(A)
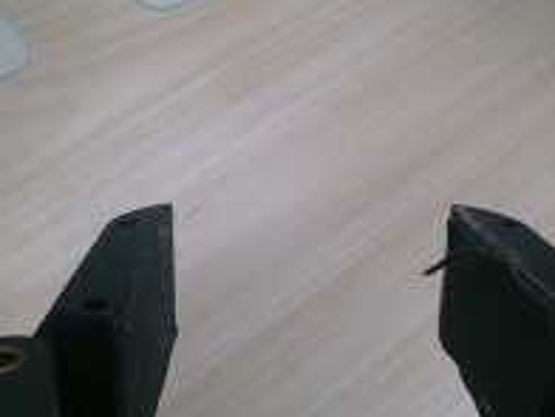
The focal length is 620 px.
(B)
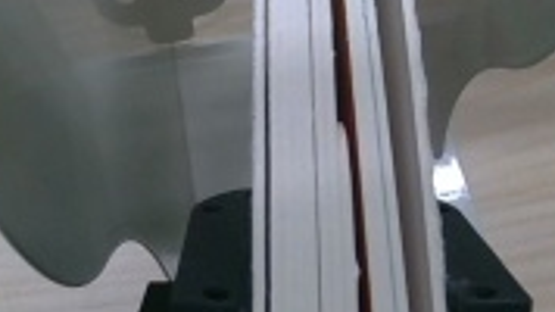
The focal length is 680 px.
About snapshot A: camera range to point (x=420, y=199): 0.218 metres
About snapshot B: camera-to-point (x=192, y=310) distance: 0.077 metres
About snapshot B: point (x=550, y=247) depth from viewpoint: 0.203 metres
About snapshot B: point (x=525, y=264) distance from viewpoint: 0.201 metres
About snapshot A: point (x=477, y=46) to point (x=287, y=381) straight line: 0.168 metres
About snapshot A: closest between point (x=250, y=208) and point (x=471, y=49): point (x=250, y=208)
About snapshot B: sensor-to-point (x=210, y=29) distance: 0.246 metres
